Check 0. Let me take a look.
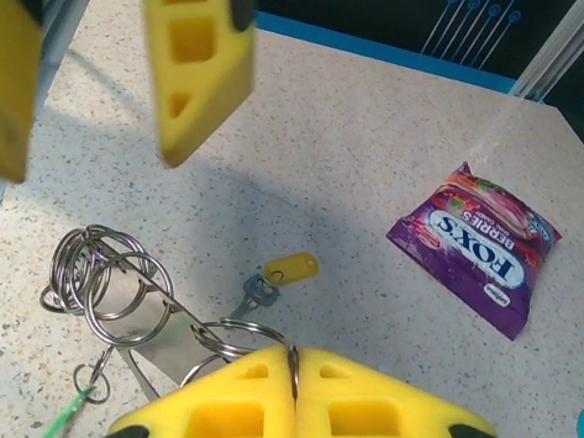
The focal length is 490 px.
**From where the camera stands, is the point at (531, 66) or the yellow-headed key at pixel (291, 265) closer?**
the yellow-headed key at pixel (291, 265)

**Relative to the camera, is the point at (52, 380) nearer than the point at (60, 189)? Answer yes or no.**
yes

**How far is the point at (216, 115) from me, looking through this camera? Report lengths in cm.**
12.1 centimeters

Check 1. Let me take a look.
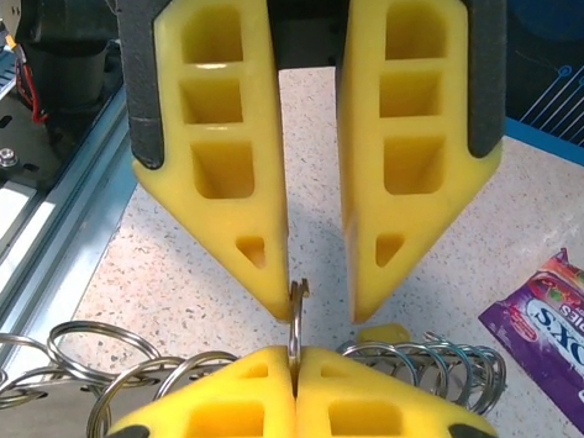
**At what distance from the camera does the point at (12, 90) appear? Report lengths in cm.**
38.5 centimeters

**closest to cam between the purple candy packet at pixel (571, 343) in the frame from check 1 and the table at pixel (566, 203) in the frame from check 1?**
the purple candy packet

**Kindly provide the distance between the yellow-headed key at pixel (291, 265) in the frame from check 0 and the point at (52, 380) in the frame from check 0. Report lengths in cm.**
18.1 centimeters

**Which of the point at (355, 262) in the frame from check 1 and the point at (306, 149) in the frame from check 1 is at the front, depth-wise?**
the point at (355, 262) in the frame from check 1

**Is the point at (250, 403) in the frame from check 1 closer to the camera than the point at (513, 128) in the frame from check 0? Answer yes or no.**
yes

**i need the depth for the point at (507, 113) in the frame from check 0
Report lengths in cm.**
69.6 centimeters

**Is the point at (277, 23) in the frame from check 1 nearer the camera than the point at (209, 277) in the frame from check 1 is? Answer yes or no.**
yes

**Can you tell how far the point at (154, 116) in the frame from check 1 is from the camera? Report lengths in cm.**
8.3 centimeters

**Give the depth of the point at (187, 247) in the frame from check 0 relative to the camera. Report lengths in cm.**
36.7 centimeters

